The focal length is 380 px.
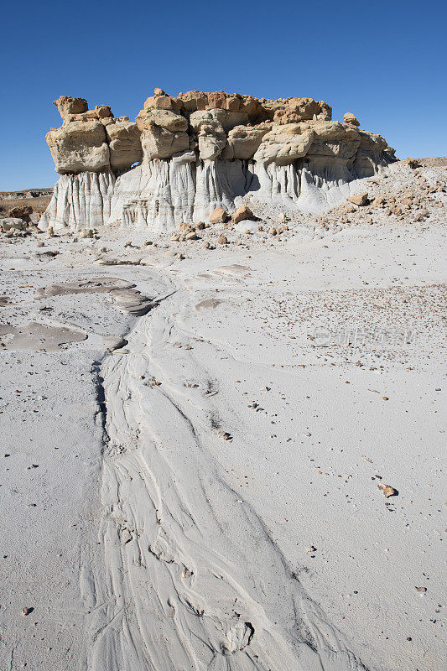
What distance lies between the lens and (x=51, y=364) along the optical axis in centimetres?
714

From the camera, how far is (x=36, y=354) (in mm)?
7523

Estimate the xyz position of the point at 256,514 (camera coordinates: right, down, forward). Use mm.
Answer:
(336, 1841, 3945)

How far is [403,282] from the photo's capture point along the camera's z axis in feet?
40.2

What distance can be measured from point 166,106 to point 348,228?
1151 centimetres

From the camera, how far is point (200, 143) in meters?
20.6

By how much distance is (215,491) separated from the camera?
14.0ft

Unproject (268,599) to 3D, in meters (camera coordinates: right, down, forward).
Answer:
(0.37, 2.14, 3.12)

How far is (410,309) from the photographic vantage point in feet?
32.2

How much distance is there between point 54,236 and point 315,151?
1564 cm

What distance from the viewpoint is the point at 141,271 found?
1652 cm

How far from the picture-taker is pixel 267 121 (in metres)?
21.1

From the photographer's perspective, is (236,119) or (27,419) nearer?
(27,419)

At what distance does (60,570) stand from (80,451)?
5.54 ft

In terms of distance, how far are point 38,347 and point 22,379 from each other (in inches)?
59.9

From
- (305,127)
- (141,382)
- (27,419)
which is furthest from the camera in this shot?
(305,127)

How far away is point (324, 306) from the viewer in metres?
10.5

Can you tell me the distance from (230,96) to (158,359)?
18506 millimetres

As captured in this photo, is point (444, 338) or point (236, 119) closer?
point (444, 338)

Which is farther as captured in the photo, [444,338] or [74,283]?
[74,283]

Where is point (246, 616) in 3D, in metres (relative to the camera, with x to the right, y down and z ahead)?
(0.18, 2.21, 3.01)

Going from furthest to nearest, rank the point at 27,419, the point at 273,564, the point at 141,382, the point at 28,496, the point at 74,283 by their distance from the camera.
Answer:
the point at 74,283, the point at 141,382, the point at 27,419, the point at 28,496, the point at 273,564

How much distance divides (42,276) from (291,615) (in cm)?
1501
